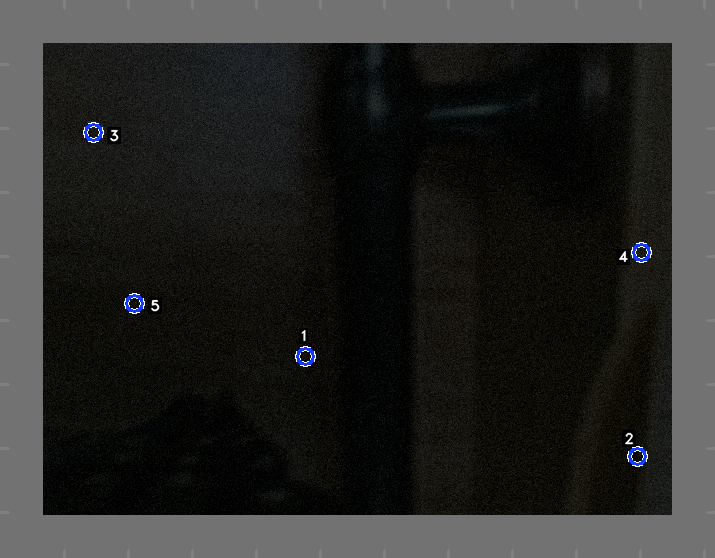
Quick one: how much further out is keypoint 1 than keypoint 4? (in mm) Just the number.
87
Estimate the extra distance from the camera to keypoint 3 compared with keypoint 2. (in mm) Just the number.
44
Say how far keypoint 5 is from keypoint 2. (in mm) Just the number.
164
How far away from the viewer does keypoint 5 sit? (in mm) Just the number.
213
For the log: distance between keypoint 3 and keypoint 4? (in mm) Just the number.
169
